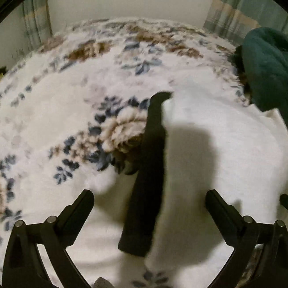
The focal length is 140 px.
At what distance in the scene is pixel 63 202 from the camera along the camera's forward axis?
133mm

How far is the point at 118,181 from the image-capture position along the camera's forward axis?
0.154m

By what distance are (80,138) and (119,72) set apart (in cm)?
16.1

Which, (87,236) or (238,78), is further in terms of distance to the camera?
(238,78)

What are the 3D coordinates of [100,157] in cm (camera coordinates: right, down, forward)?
(-5.5, 1.7, 16.5)

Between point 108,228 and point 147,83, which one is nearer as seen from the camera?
point 108,228

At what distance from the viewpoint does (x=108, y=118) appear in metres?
0.194

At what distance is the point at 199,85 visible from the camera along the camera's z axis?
0.813 feet

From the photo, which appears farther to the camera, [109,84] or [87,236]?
[109,84]

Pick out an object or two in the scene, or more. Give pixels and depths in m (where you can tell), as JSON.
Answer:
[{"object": "floral fleece blanket", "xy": [37, 124], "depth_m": 0.181}, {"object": "black band", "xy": [148, 177]}, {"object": "white knit garment", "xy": [214, 142]}, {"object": "dark green garment", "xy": [285, 88]}]

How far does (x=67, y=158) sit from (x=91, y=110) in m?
0.084

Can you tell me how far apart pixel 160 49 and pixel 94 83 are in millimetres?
223

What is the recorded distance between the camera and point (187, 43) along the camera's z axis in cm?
37.2

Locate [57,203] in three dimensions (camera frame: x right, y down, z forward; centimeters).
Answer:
(-10.8, 7.2, 13.1)

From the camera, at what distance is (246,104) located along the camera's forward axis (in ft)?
0.803

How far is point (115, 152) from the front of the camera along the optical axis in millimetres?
170

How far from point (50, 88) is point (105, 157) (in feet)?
0.703

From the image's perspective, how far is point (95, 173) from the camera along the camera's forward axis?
155mm
